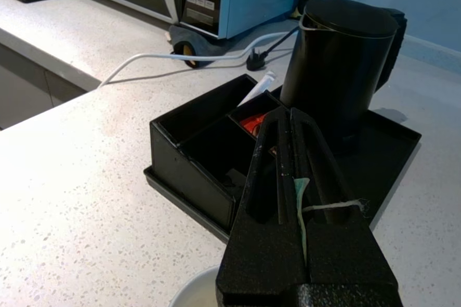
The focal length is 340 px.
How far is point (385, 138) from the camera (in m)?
0.549
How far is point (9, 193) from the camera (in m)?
0.363
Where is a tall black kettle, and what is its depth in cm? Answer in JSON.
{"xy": [352, 32], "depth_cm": 38.3}
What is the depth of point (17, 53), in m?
0.710
